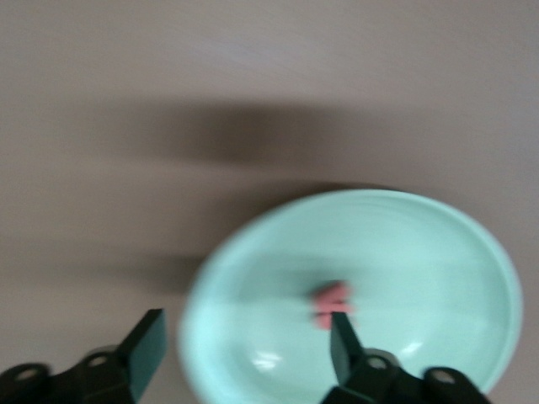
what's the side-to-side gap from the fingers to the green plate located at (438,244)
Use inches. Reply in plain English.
Measured left/right from the fingertips, the green plate located at (438,244) sits 4 inches to the right.
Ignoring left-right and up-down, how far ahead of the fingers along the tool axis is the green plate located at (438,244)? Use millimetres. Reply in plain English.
For the fingertips to be even with the green plate located at (438,244), the arm must advance 29 millimetres.
